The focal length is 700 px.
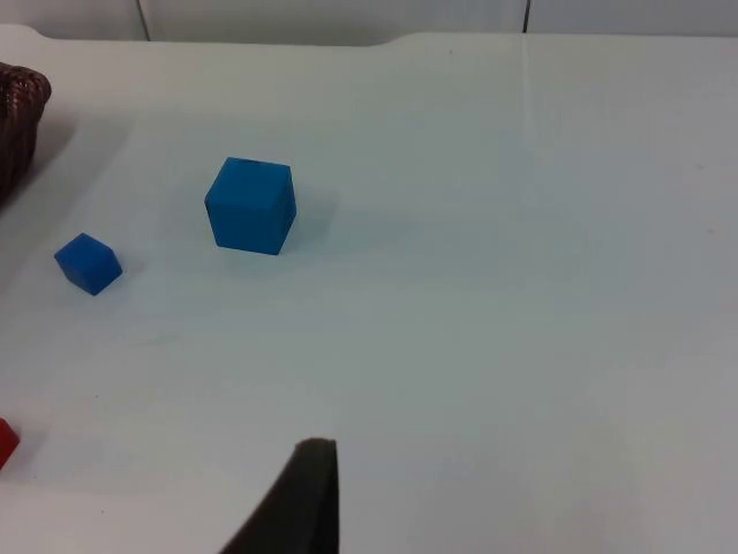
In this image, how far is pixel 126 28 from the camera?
0.759 metres

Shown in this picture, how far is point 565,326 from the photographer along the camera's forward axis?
1.580 ft

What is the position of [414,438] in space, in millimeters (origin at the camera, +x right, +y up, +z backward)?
(29, -86, -431)

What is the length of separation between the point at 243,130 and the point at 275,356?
252 millimetres

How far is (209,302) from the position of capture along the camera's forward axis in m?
0.505

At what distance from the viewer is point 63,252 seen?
1.647 ft

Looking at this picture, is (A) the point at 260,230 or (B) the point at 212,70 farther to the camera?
(B) the point at 212,70

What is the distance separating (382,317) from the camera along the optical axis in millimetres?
491

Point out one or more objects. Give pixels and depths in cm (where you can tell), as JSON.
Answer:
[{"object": "small blue block", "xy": [88, 263], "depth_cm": 49.6}, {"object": "red block", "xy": [6, 441]}, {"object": "large blue block", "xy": [250, 207], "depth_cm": 49.6}]

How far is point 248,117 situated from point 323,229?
6.49 inches

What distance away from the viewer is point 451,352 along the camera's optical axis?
471mm

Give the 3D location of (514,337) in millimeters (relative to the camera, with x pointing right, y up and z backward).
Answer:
(100, -28, -477)

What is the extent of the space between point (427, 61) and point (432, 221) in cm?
22.5

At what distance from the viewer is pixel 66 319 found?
499mm

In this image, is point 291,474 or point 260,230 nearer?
point 291,474

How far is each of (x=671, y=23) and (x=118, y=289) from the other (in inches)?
23.30

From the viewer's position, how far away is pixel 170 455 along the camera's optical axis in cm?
42.9

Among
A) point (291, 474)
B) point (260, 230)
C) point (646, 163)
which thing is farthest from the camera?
point (646, 163)
